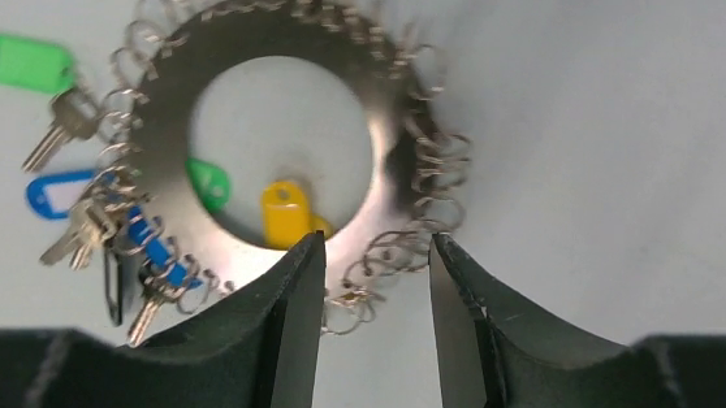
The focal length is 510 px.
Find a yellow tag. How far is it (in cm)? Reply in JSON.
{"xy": [286, 208], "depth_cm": 22.5}
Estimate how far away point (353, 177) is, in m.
0.228
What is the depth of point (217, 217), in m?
0.239
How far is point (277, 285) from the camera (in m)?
0.101
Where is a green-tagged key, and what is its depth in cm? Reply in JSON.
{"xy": [8, 59], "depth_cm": 23.2}
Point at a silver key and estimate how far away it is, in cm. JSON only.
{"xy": [72, 122], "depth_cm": 23.7}
